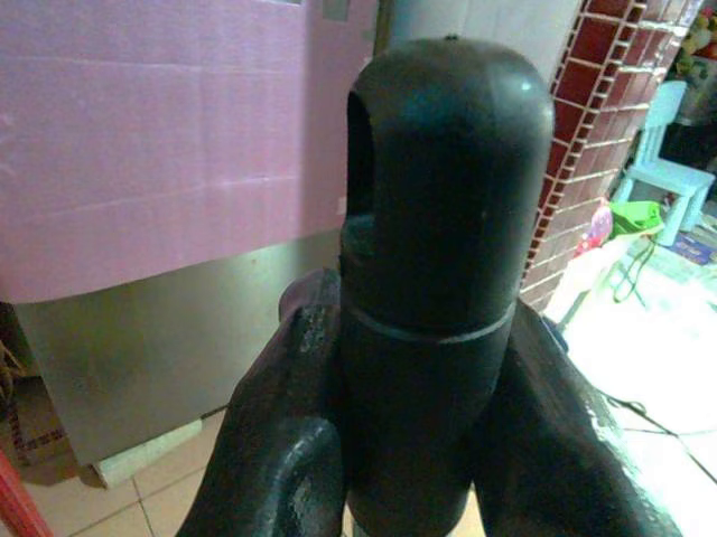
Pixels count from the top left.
Report the depth value at the point at (592, 210). -> Somewhere near 75.4 centimetres.
depth check: the point at (44, 122) vs the point at (343, 391), which is farther -> Looks like the point at (44, 122).
How far into the scene is the point at (676, 461), counting from the camera? -> Roughly 104.9 centimetres from the viewpoint.
Need depth of the point at (120, 291) from the camera. -> About 66.6 centimetres from the camera.
Please verify whether the lens is less than 90 centimetres from the point at (275, 72). Yes or no? -> Yes.
